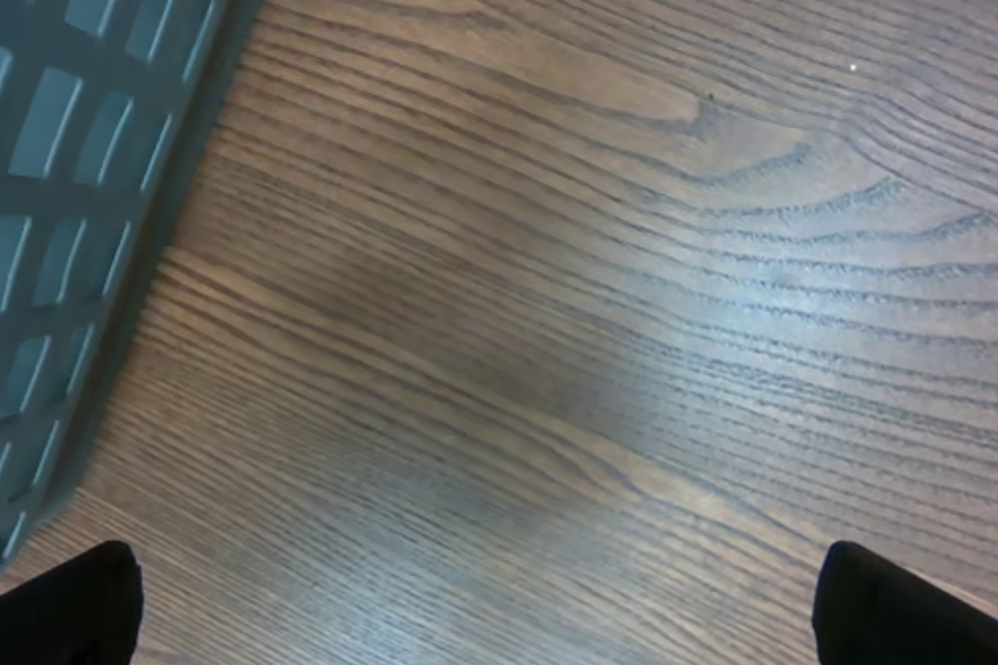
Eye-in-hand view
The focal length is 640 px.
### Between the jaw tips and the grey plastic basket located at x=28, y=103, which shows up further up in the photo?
the grey plastic basket located at x=28, y=103

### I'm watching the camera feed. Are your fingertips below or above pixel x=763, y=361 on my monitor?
below

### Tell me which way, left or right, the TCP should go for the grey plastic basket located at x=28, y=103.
left

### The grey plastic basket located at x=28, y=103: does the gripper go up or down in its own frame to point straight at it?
up

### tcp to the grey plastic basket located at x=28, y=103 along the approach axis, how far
8.3cm

